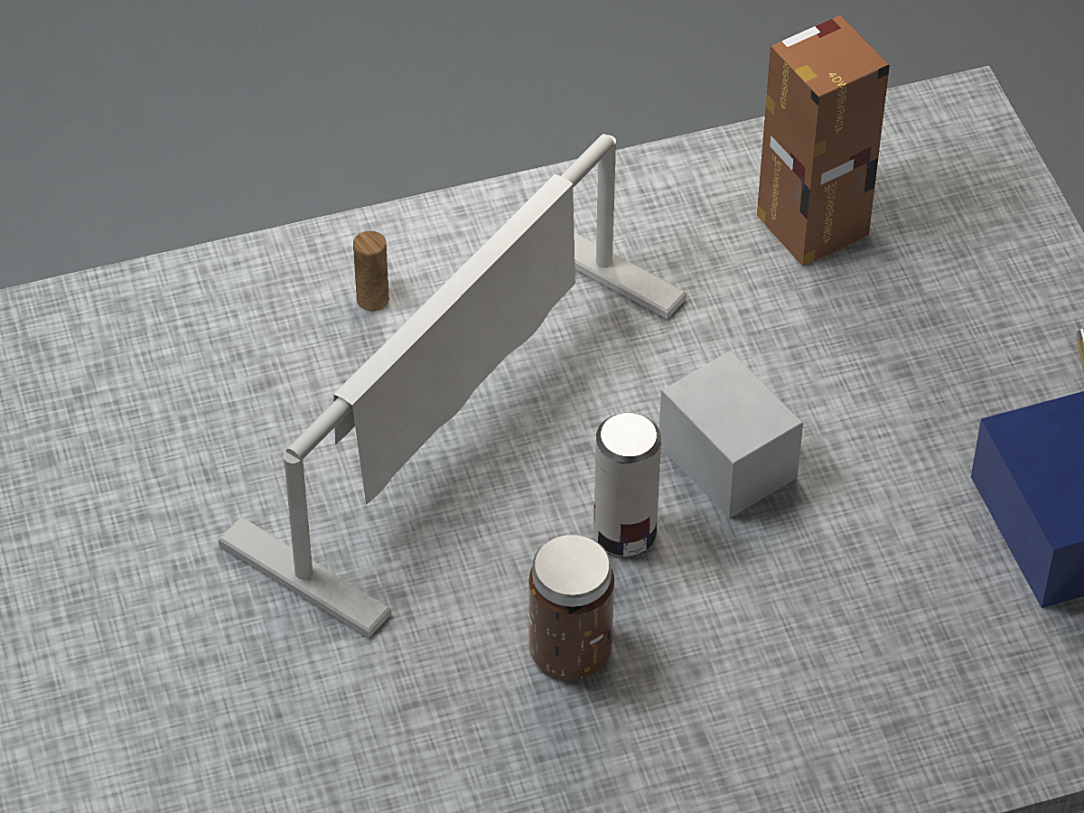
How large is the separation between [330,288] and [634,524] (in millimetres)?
404

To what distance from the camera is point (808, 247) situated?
2.857 metres

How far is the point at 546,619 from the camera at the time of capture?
2.527 metres

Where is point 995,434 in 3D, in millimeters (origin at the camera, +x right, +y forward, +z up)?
(377, 2648, -23)

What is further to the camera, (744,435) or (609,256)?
(609,256)

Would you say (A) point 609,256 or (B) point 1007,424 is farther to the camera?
(A) point 609,256

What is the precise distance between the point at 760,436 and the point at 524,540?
0.711 ft

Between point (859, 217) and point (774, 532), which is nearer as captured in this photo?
point (774, 532)

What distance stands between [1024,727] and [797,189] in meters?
0.543

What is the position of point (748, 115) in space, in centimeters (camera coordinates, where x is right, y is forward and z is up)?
(26.7, 411.1, 37.6)

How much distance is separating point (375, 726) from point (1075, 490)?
60.4 centimetres

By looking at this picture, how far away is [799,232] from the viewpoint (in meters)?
2.848

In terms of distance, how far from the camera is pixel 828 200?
111.10 inches

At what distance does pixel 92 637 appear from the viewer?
2.613m

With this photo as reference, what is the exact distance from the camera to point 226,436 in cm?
274.7

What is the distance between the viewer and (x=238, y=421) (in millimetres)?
2758

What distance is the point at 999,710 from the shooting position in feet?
8.431
